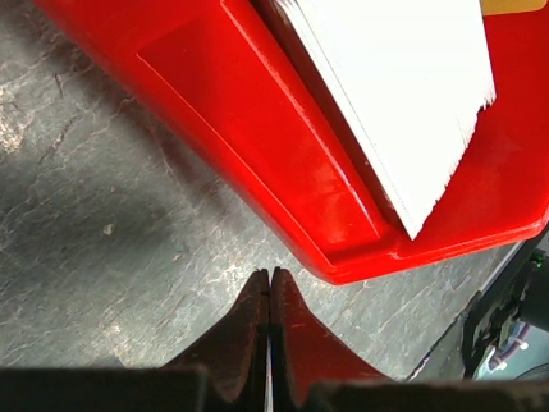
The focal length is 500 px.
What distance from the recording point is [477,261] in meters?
0.36

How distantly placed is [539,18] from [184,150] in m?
0.12

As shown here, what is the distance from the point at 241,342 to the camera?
90 millimetres

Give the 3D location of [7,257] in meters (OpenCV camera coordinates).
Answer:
(-0.061, 0.012, 0.113)

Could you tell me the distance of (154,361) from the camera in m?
0.16

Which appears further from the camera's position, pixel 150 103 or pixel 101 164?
pixel 101 164

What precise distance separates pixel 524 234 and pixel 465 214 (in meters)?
0.02

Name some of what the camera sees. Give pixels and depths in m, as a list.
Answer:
- bin [243,113]: 0.094 m

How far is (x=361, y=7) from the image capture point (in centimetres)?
9.1

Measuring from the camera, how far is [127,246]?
13.6cm

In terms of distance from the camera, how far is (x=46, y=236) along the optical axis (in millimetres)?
119

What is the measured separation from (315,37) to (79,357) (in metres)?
0.10

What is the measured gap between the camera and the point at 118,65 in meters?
0.08

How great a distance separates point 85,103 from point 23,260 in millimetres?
39

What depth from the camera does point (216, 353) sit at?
8.5 centimetres

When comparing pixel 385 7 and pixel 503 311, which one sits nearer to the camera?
pixel 385 7

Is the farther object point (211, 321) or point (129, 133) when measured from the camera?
point (211, 321)

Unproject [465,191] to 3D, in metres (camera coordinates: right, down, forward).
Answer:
(0.055, -0.004, 0.146)
